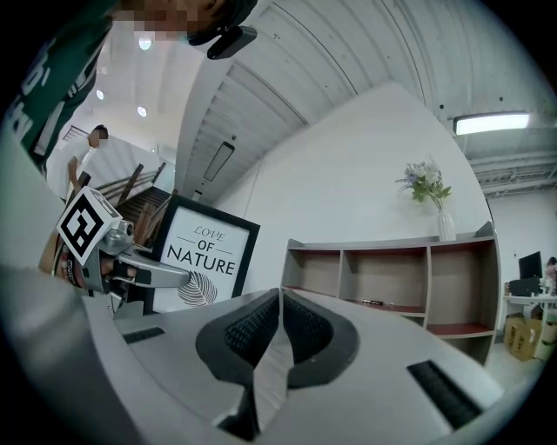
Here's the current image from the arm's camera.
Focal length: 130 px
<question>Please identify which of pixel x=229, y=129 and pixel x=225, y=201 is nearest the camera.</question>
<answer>pixel x=229, y=129</answer>
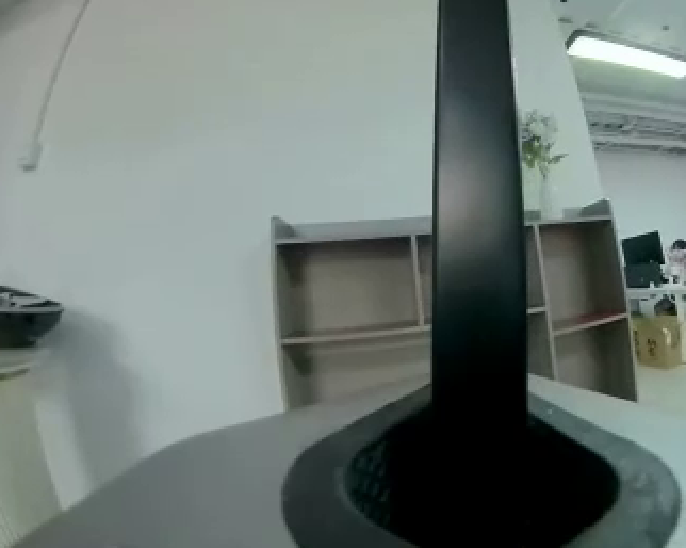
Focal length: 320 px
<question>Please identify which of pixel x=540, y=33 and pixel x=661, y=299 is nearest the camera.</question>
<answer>pixel x=540, y=33</answer>
